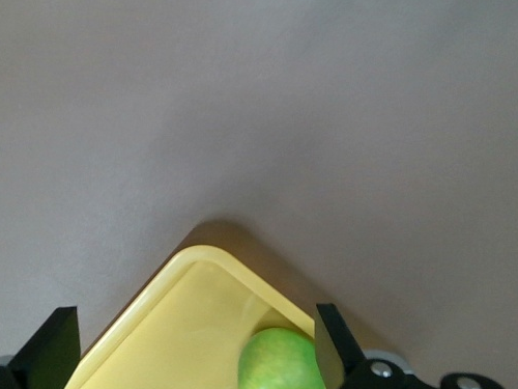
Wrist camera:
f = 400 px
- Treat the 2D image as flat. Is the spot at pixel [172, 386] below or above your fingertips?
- Below
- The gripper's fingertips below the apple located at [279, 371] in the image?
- No
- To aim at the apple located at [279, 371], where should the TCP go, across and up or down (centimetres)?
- 5.8cm to the right, 12.8cm down
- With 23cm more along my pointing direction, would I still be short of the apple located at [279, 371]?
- No
